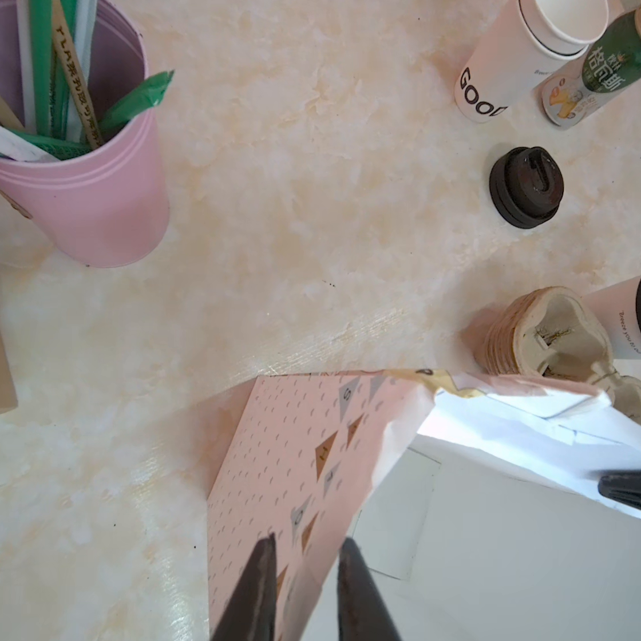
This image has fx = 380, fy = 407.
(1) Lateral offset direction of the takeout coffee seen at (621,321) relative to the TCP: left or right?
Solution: It's right for the takeout coffee seen at (621,321).
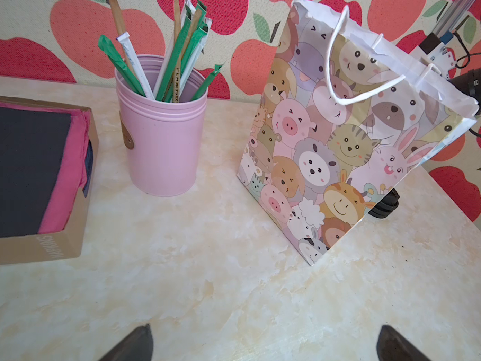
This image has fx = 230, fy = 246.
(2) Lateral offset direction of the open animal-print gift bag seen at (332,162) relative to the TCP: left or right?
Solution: It's right for the open animal-print gift bag seen at (332,162).
